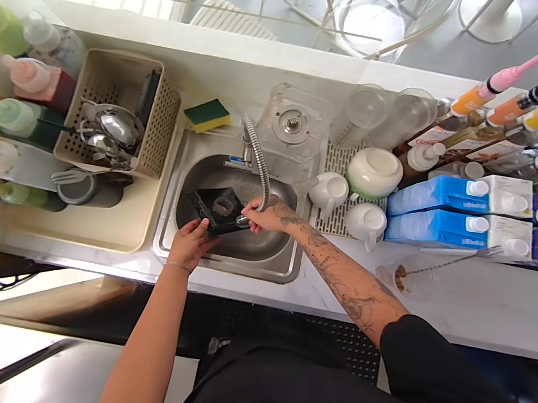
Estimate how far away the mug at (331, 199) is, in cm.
61.2
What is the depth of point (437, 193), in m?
0.513
